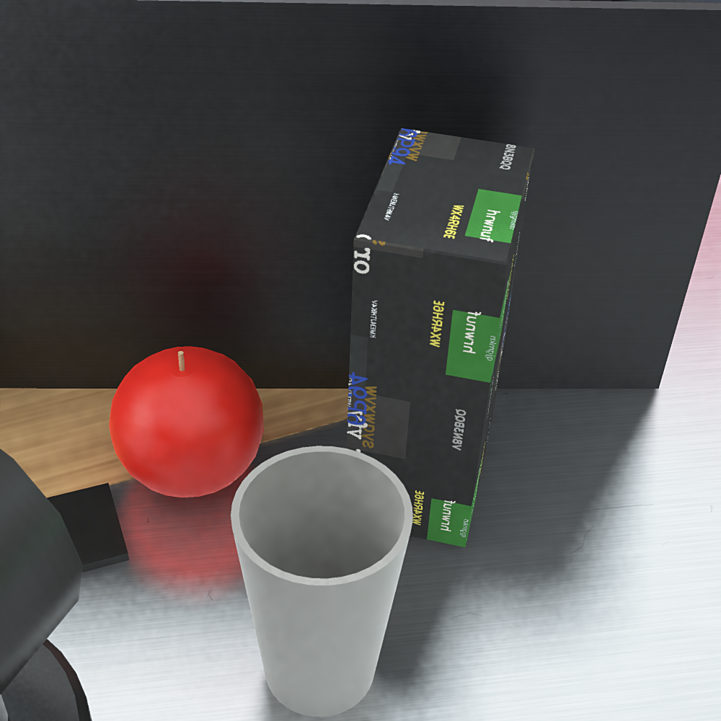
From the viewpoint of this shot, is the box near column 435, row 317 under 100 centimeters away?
yep
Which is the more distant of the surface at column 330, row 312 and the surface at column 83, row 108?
the surface at column 330, row 312
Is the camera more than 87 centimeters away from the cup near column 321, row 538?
nope
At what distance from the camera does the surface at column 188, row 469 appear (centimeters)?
approximately 50.7 centimeters
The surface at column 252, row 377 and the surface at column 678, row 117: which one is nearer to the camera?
the surface at column 678, row 117
